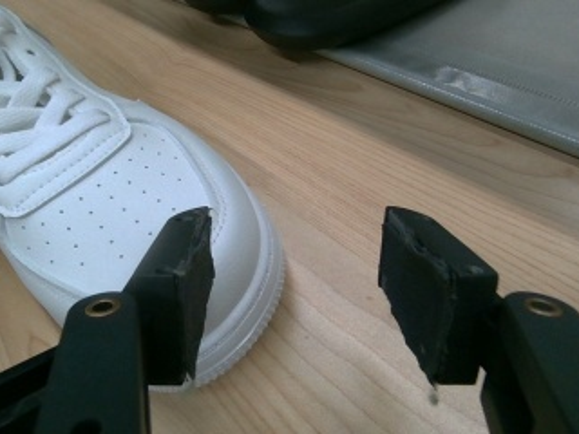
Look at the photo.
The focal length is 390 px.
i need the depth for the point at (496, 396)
71 millimeters
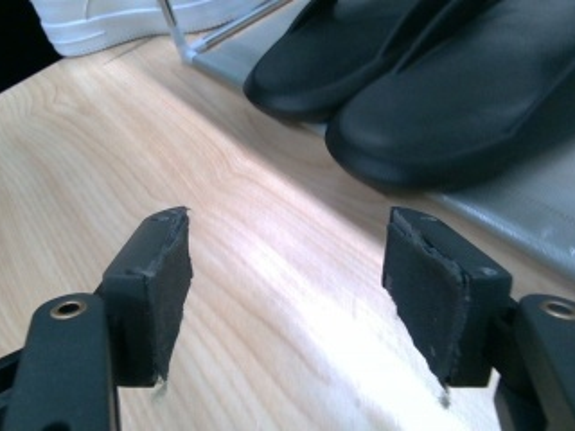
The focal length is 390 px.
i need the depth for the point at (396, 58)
245 millimeters
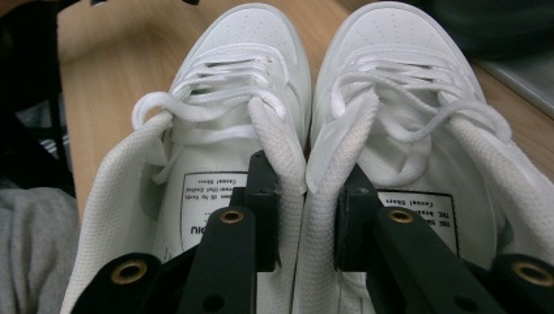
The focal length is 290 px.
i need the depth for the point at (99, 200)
84 millimeters
